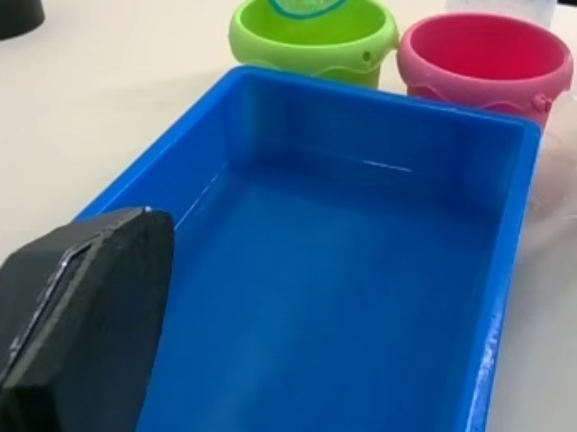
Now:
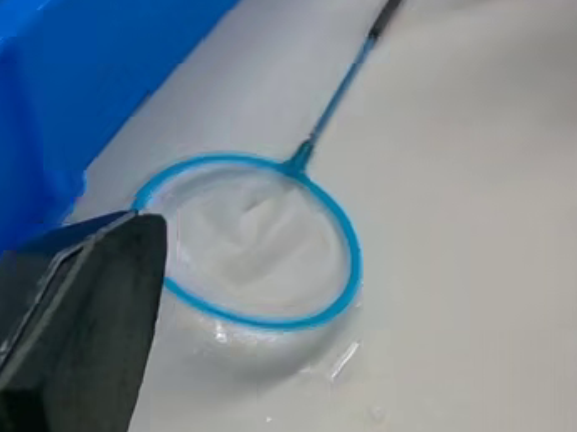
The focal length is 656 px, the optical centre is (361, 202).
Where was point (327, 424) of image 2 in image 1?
out of view
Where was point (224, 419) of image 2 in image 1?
out of view
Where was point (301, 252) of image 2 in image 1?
out of view
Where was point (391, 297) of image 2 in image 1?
out of view
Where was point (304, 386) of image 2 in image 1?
out of view
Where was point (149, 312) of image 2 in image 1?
on the gripper
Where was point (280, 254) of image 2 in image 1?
out of view
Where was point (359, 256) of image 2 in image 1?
out of view
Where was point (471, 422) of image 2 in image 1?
out of view
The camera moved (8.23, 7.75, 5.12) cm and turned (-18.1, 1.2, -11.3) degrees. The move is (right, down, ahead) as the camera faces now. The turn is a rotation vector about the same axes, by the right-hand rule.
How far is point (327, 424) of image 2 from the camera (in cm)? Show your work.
Same point in image 1: out of view, so can't triangulate
Estimated depth: about 19.4 cm
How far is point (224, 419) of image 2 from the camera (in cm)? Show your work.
Same point in image 1: out of view, so can't triangulate
Estimated depth: about 18.8 cm
